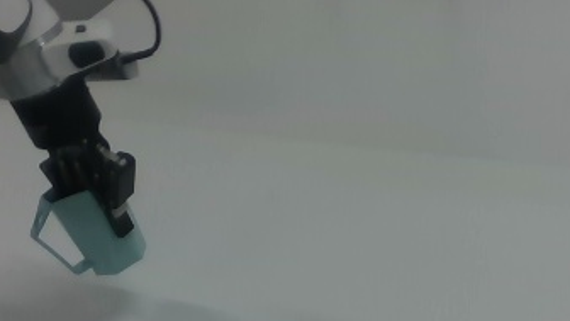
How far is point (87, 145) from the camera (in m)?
1.024
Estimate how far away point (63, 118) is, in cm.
100.4
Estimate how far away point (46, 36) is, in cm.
97.3
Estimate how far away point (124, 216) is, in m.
1.084
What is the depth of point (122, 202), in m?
1.082
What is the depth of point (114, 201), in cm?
105.7
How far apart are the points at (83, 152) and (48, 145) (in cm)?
3.6
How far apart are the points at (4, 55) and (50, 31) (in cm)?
8.9
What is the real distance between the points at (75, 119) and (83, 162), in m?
0.050
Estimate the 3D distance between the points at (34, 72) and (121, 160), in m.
0.120
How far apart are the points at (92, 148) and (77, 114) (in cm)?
3.7
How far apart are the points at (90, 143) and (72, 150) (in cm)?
3.4
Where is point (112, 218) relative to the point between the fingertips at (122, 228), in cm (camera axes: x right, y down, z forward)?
-0.7, -1.1, -2.3
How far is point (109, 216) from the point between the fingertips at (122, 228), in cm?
2.7
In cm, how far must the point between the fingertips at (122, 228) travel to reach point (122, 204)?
3.5
